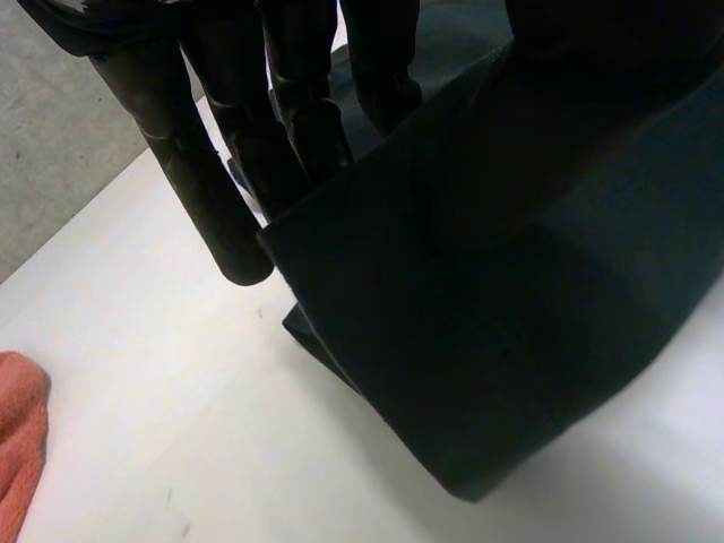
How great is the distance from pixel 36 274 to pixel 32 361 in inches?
9.32

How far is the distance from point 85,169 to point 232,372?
0.543 metres

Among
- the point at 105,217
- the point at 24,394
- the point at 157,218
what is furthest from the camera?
the point at 105,217

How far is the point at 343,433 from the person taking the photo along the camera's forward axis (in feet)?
0.668

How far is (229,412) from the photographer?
243 millimetres

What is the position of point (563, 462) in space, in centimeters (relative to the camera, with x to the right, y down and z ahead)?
(7.3, 6.8, 16.0)

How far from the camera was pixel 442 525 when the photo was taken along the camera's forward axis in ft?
0.538

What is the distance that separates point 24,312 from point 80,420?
0.901ft

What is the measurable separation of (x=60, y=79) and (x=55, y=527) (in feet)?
1.893

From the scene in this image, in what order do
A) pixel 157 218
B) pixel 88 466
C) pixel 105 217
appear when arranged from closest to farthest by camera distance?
pixel 88 466, pixel 157 218, pixel 105 217

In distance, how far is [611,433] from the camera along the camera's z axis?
0.160 metres

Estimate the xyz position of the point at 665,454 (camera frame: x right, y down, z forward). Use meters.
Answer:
(0.103, 0.061, 0.150)

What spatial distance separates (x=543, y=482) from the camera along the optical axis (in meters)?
0.159

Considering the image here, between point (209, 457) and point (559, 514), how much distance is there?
0.167 m

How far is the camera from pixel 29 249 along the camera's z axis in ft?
2.072

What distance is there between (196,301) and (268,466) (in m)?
0.158

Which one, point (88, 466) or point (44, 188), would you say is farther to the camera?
point (44, 188)

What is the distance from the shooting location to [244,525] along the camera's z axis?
196mm

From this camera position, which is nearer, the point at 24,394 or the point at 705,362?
the point at 705,362

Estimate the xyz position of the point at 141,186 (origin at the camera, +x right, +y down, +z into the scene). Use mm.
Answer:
(-285, -115, 568)

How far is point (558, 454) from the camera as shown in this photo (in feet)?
0.533

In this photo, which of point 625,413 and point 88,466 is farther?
point 88,466

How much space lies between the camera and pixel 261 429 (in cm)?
22.5
